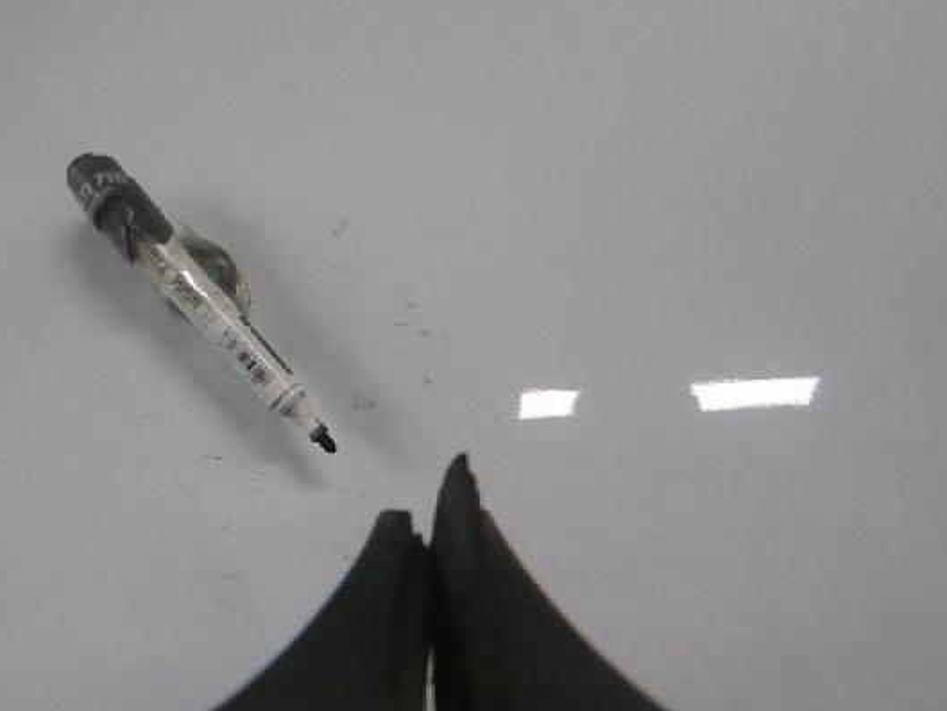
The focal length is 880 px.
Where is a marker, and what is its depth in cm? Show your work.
Location: (206, 305)
Opposite edges: (189, 321), (239, 272)
Size in pixels = √((239 - 189)² + (321 - 272)²) = 70 px
True size ≈ 2.7 cm
Depth = focal length · true size / size in pixels = 880 · 2.7 / 70 = 33.9 cm
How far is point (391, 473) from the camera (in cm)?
32.9
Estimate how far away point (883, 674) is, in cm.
31.5
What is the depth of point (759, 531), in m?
0.323
